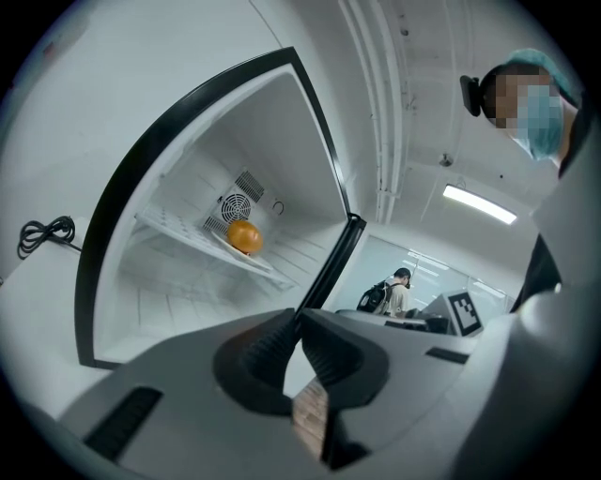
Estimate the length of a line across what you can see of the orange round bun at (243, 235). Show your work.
Real size ~ 8.2 cm
Endpoints: (231, 223), (258, 251)
Size in pixels = sqrt((258 - 231)**2 + (251 - 223)**2) = 39 px
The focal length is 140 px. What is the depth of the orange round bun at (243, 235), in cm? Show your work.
Depth = focal length * real size / size in pixels = 140 * 8.2 / 39 = 29.4 cm
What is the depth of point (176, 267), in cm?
26.9
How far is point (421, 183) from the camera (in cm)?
210.5
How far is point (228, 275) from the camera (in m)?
0.40
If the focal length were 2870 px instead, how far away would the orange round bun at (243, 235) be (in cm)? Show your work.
Depth = focal length * real size / size in pixels = 2870 * 8.2 / 39 = 603.4 cm
